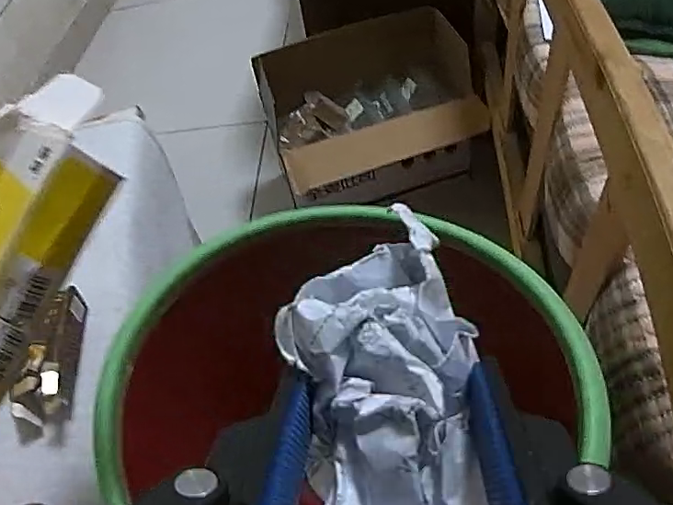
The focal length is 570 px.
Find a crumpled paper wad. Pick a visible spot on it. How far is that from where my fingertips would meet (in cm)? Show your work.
Where the fingertips would meet: at (396, 389), depth ≈ 12.9 cm
Crumpled paper wad: at (388, 391), depth ≈ 11.1 cm
Ahead = object depth − fingertip depth = 11.1 − 12.9 = -1.8 cm
Right of the fingertips ≈ -0.2 cm
Down from the fingertips ≈ -0.5 cm
Total distance = √(ahead² + right² + down²) = √((-1.8)² + (-0.2)² + (-0.5)²) = 1.9 cm
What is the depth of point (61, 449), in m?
0.27
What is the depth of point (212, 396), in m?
0.34
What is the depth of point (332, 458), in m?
0.11
